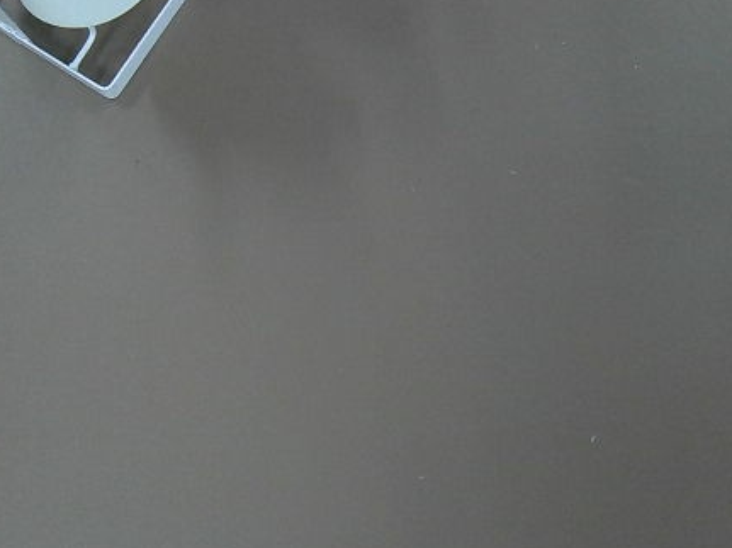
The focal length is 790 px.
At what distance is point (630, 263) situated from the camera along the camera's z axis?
42.8 centimetres

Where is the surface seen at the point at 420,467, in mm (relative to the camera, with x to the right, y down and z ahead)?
(27, 99, 408)

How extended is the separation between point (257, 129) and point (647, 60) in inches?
8.54

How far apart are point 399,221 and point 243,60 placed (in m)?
0.125

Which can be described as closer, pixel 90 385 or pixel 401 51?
pixel 90 385

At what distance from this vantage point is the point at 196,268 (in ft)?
1.368

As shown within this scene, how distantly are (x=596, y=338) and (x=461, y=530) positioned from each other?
0.121 metres

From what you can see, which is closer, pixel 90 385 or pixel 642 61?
pixel 90 385

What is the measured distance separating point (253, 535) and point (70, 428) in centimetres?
11.0

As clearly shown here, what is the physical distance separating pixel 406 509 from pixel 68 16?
287 millimetres

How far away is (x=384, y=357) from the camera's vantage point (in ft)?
1.362

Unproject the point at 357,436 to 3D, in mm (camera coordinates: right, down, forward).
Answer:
(-5, 84, 409)

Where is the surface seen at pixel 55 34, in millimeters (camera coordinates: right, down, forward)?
(-173, -134, 427)

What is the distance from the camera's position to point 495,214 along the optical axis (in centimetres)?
42.8

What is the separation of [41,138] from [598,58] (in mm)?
309

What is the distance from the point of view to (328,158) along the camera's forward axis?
42.8cm

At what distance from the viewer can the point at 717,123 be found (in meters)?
0.440

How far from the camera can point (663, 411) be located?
1.371 ft

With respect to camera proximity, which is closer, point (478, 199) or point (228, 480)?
point (228, 480)

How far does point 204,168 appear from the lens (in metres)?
0.425

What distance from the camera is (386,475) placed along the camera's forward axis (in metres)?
0.407
